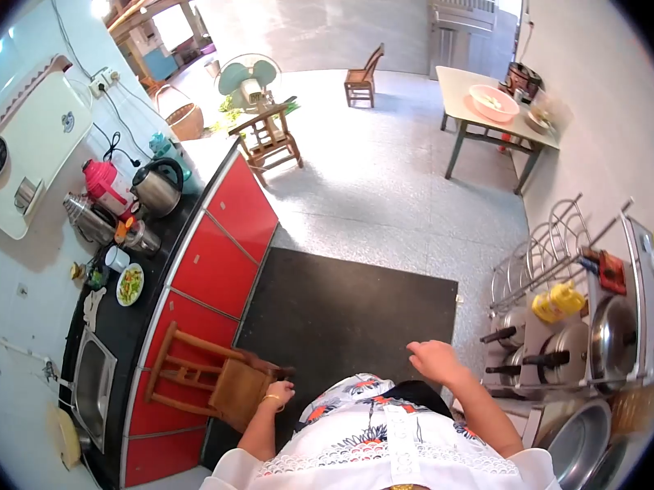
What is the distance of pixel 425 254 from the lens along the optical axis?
1349mm

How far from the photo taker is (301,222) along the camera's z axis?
60.12 inches

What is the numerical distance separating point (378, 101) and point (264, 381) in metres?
2.249

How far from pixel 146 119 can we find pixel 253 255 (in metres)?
0.934

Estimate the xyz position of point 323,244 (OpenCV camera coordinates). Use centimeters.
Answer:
(-1.9, -0.6, 145.6)

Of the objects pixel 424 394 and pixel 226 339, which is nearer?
pixel 424 394

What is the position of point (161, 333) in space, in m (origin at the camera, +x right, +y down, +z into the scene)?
(-0.608, 0.326, 0.736)

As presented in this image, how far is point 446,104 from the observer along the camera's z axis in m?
1.092

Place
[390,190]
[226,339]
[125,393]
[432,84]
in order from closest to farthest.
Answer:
1. [125,393]
2. [226,339]
3. [390,190]
4. [432,84]

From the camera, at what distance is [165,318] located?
0.755 m

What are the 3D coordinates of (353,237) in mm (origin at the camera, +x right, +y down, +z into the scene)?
(157, -46, 1462)

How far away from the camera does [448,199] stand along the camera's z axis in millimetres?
1472

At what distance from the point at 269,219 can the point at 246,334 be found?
67.1cm

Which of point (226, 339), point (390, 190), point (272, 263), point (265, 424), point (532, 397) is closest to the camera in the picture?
point (265, 424)

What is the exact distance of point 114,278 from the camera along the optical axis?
2.334ft

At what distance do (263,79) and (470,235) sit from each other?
1517 millimetres

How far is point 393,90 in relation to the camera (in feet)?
6.656

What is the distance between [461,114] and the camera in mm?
1058

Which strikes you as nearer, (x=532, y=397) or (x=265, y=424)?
(x=265, y=424)

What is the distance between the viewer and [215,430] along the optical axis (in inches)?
39.81

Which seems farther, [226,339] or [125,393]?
[226,339]

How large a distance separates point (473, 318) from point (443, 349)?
3.184ft

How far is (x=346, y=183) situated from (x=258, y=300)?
93.9cm
